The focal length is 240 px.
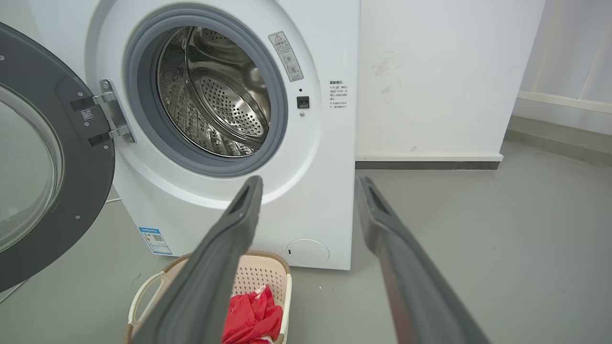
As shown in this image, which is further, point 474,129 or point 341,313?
point 474,129

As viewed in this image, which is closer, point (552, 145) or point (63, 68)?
point (63, 68)

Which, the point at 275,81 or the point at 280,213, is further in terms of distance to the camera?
the point at 280,213

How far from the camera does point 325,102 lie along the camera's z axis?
1.366 ft

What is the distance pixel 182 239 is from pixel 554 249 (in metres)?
1.099

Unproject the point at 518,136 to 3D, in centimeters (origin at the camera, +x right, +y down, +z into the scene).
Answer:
(118.9, -18.9, 126.4)

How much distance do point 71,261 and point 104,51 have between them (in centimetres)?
76.6

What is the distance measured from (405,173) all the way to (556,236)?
1.764 feet

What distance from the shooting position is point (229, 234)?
81 millimetres

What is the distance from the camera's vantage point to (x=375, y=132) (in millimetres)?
1044

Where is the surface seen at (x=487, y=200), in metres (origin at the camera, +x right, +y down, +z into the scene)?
(0.701, 0.113, 0.877)

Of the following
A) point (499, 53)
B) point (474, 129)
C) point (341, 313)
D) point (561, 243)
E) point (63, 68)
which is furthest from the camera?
point (474, 129)

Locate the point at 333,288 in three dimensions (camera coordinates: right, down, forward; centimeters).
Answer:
(8.4, 31.9, 63.9)

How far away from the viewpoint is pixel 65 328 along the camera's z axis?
582mm

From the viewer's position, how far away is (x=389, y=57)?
0.892m

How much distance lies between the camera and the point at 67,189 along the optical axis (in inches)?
17.50

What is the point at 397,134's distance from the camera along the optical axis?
103.1 cm

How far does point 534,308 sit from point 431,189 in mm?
500

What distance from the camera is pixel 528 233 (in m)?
0.725

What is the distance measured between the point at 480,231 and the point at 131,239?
1220 mm

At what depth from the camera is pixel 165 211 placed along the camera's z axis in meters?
0.627

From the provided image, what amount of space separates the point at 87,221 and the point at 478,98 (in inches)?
50.87

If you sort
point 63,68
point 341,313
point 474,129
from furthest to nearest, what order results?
point 474,129, point 341,313, point 63,68
